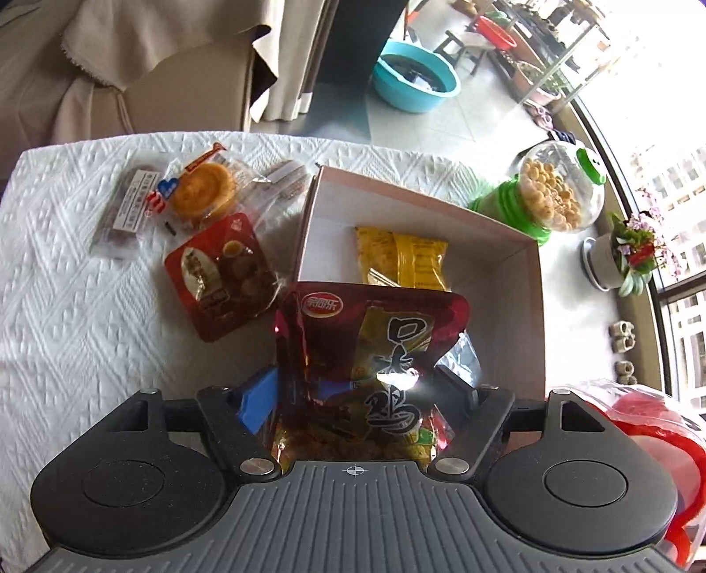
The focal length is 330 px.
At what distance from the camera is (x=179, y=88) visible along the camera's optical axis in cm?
41.0

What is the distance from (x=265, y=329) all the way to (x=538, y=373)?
0.22m

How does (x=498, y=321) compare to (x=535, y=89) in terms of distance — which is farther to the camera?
(x=535, y=89)

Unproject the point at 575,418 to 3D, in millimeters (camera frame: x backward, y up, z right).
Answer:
(-70, -34, 60)

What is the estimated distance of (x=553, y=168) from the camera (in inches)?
9.01

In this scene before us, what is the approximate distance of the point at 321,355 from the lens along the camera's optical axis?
132 mm

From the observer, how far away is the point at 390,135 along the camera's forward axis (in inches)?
42.36

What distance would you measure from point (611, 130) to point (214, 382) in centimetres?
226.5

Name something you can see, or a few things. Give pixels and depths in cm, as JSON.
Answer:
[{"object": "dark red snack pouch", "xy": [375, 353], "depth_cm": 13.0}, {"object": "red packet", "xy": [221, 273], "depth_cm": 22.1}, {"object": "open cardboard box", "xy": [536, 318], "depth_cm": 24.2}, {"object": "flower pot", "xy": [618, 260], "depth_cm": 109.4}, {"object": "green candy jar", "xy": [552, 194], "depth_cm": 24.0}, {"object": "round cake packet", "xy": [203, 190], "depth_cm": 22.8}]

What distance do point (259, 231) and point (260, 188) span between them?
36mm

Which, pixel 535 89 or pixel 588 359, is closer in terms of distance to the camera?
pixel 588 359

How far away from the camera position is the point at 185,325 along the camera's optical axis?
0.22 m

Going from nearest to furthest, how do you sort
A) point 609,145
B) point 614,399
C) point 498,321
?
point 614,399, point 498,321, point 609,145

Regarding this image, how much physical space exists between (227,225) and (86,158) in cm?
18.2

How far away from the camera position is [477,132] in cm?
127.8

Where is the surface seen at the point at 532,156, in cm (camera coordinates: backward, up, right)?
(-24.6, 12.1, 15.9)

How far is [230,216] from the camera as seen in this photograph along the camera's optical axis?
233 mm

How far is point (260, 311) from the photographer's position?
22.8 centimetres
